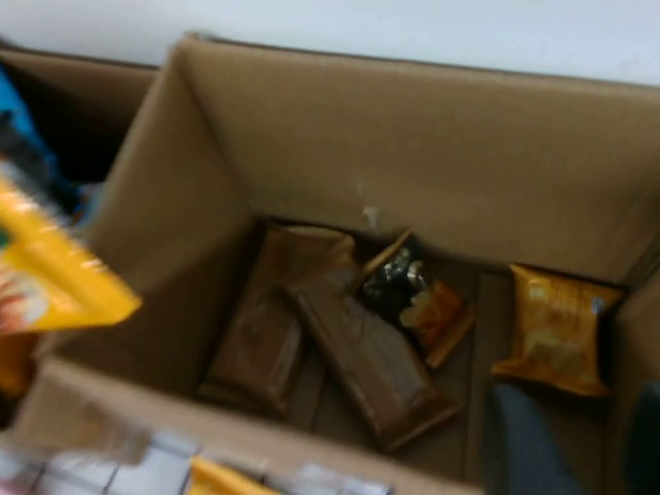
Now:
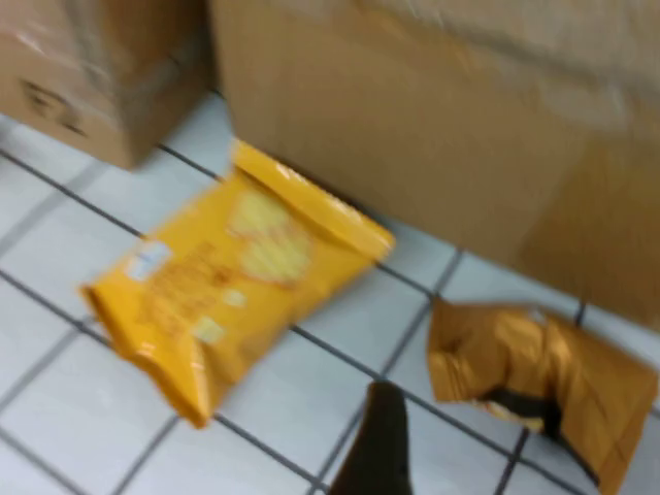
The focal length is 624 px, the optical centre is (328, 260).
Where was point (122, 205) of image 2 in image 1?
out of view
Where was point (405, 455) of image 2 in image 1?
on the gripper
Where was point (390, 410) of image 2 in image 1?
on the gripper
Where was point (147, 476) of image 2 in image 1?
out of view
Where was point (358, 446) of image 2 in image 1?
on the gripper
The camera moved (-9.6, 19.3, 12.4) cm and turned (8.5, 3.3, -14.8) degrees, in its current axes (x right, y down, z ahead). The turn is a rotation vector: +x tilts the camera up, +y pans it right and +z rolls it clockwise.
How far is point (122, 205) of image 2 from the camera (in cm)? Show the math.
Match in image 1: out of view, so can't triangulate
Depth by eye ~ 24.7 cm
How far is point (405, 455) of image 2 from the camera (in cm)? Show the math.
Match in image 1: it moves with the camera, so can't triangulate
Depth by eye ~ 9.1 cm
